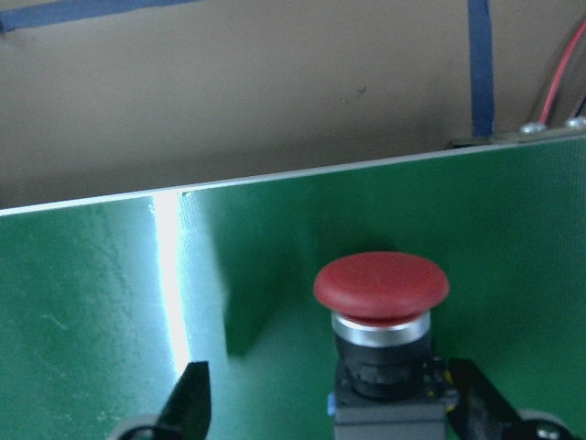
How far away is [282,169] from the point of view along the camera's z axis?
0.215 meters

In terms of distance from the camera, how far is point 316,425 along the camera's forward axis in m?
0.161

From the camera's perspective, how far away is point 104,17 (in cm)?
21.1

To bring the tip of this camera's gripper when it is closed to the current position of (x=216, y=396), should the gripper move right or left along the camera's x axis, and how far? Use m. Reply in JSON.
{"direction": "left", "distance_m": 0.042}

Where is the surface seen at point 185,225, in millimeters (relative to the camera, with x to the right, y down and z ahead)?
(-39, 2, 151)

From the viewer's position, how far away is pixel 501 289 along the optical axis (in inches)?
5.77

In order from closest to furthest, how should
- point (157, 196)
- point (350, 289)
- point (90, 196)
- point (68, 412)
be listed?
point (350, 289)
point (157, 196)
point (68, 412)
point (90, 196)

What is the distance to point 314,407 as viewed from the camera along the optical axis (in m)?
0.160

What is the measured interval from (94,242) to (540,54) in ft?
0.685

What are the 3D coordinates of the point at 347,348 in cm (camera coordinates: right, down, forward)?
(1.6, 4.0, 13.2)

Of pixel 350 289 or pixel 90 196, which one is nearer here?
pixel 350 289

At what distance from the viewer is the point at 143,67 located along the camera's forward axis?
0.213 meters

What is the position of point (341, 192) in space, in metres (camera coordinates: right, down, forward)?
(0.016, -0.009, 0.145)

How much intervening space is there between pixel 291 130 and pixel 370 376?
12.6 centimetres

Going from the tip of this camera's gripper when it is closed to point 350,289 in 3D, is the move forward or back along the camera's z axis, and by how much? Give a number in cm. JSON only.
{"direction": "back", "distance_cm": 3.2}

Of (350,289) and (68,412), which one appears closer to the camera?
(350,289)

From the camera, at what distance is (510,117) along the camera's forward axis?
7.91 inches

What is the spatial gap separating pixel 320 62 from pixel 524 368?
15.6cm

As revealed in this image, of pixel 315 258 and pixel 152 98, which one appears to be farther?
pixel 152 98

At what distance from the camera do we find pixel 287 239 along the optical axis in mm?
150

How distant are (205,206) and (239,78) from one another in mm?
89

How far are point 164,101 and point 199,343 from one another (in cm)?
12.3

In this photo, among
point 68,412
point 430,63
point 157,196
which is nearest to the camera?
point 157,196

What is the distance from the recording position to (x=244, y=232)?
151 millimetres

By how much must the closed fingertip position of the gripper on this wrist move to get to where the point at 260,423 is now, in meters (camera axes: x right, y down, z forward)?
(-0.025, 0.020, 0.003)

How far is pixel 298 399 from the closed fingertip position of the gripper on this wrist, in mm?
14

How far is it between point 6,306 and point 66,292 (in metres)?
0.027
